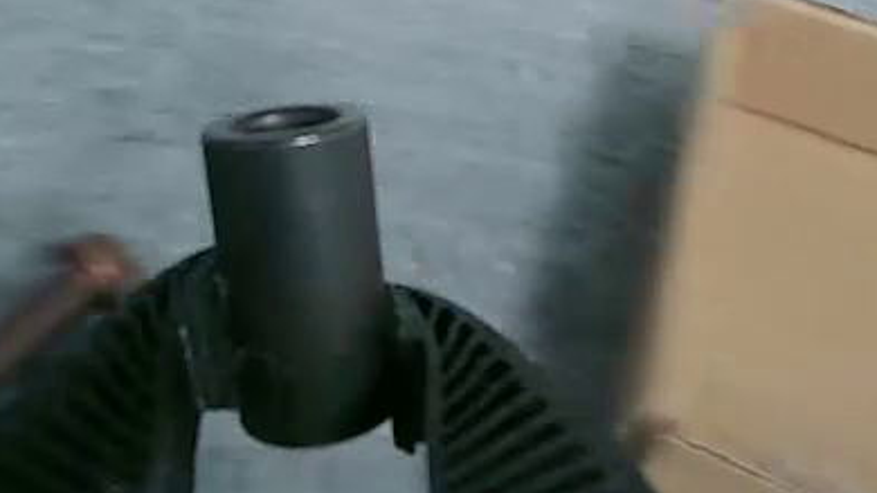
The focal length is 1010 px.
The dark sleeve at (291, 212) is roughly 17 millimeters across.
The actual length of the dark sleeve at (291, 212) is close to 38 millimeters.
From the lens, the dark sleeve at (291, 212) is about 105 millimeters away.
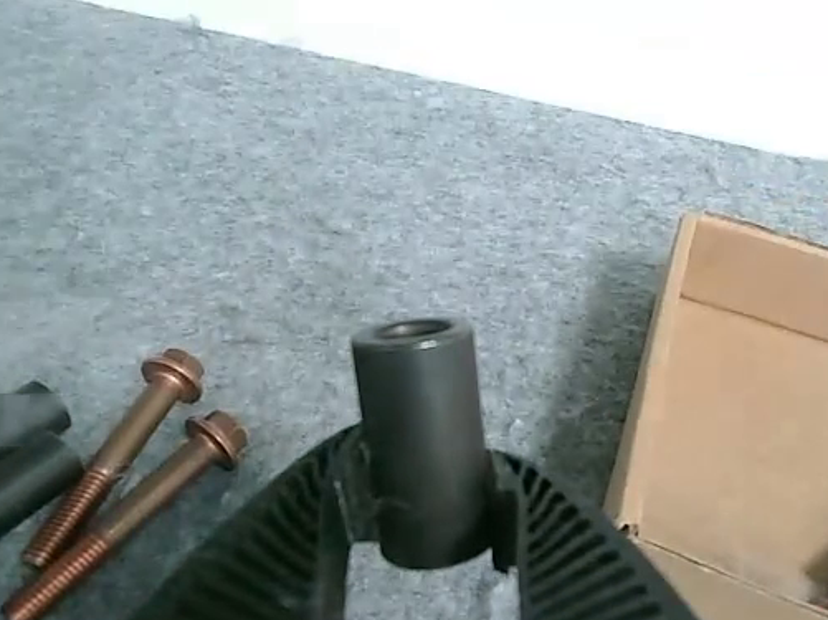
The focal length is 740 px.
The sleeve at (415, 415) is roughly 17 millimeters across.
The actual length of the sleeve at (415, 415) is close to 37 millimeters.
From the lens, the sleeve at (415, 415) is about 103 millimeters away.
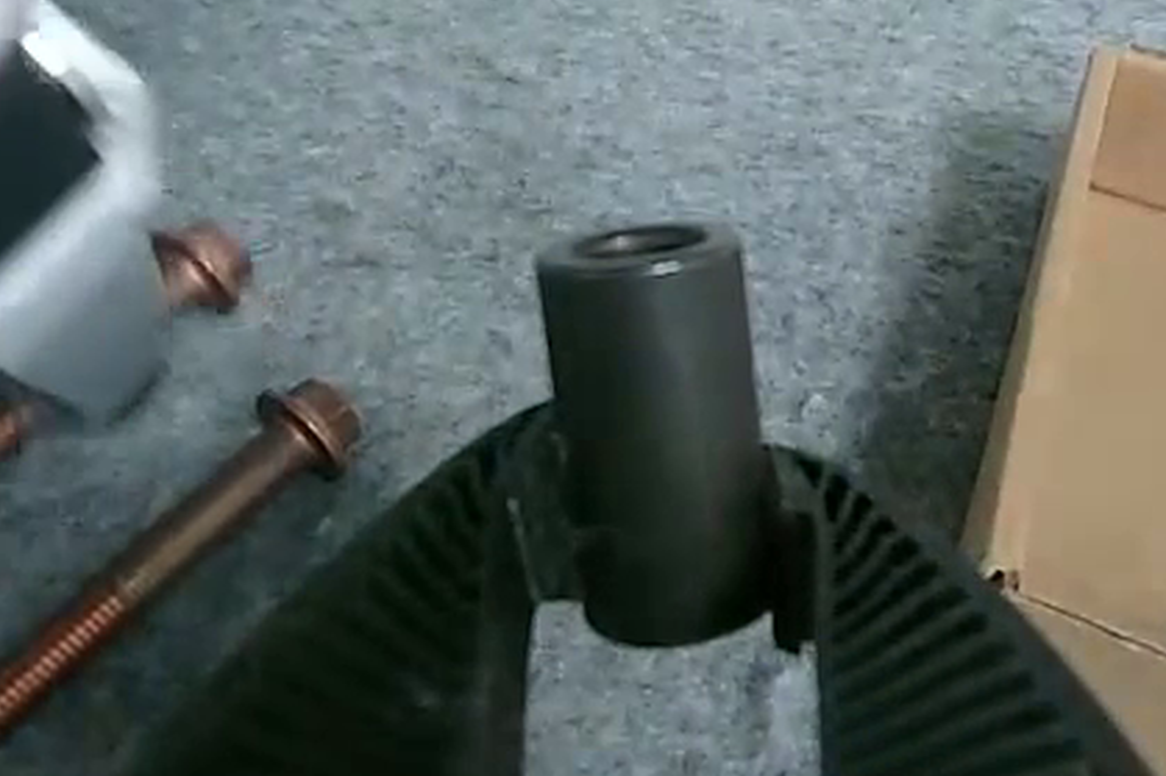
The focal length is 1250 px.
From the lens, the sleeve at (644, 332) is about 103 millimeters away.
